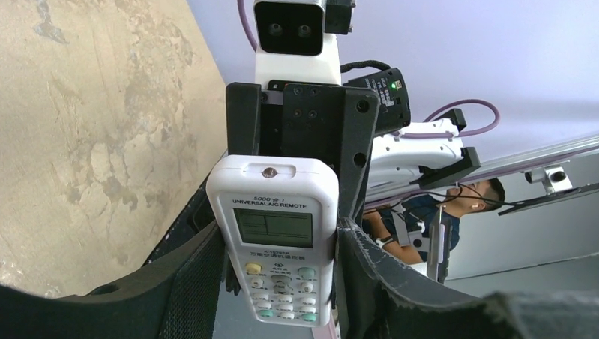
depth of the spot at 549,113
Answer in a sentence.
Relative to the camera, the spot at 549,113 sits at a depth of 68.5 cm.

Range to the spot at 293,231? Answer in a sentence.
The range from the camera to the spot at 293,231 is 12.2 cm.

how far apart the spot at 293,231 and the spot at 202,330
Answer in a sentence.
The distance from the spot at 293,231 to the spot at 202,330 is 4.6 cm.

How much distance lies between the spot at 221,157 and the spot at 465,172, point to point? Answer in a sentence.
The vector from the spot at 221,157 to the spot at 465,172 has a length of 40.6 cm.

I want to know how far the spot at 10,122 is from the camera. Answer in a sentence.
The spot at 10,122 appears at a camera distance of 26.6 cm.

